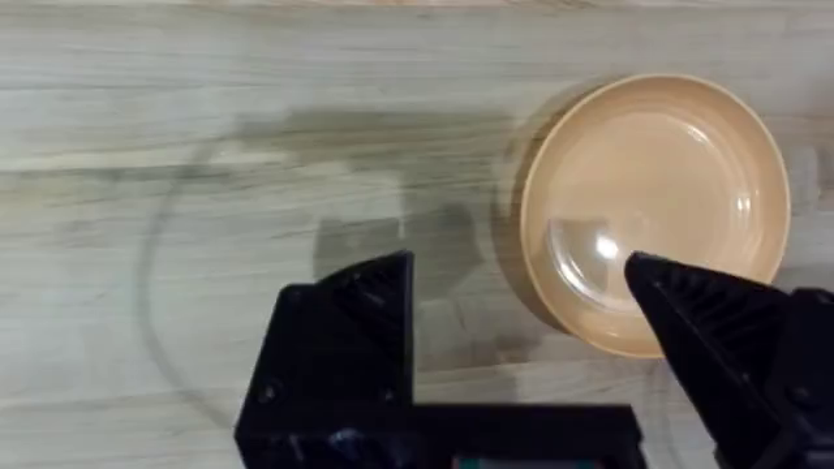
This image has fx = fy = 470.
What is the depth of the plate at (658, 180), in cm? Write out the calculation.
Physical size: about 19.5 cm
Edges: (534, 287), (765, 128)
Size in the image = sqrt((765 - 534)^2 + (287 - 128)^2) = 280 px
Distance from the camera = focal length * physical size / size in the image = 470 * 19.5 / 280 = 32.7 cm
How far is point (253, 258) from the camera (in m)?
0.299
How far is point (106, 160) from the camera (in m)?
0.288
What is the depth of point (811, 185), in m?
0.338
